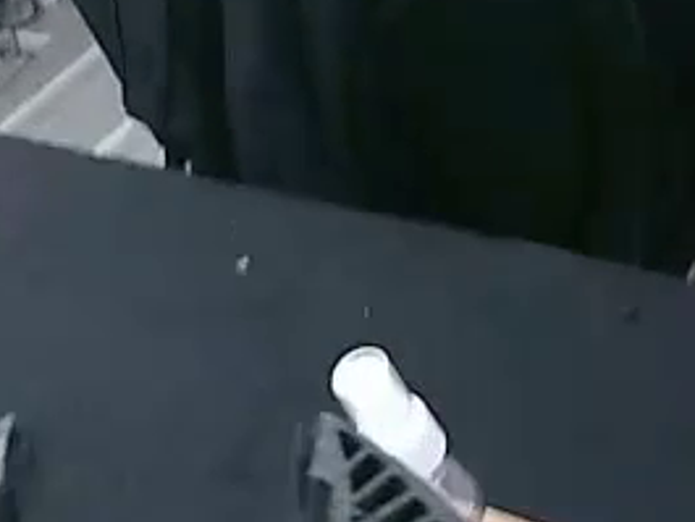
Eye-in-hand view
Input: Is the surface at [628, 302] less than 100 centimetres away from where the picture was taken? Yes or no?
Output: yes
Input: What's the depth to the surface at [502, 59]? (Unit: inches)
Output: Around 27.4 inches.
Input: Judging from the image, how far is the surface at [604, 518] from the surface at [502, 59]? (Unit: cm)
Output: Around 31.2 centimetres.
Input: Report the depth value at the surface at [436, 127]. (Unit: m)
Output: The depth is 0.739 metres.
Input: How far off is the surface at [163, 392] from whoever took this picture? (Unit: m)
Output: I'd estimate 0.532 metres.
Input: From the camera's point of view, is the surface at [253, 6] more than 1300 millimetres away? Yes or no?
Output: no
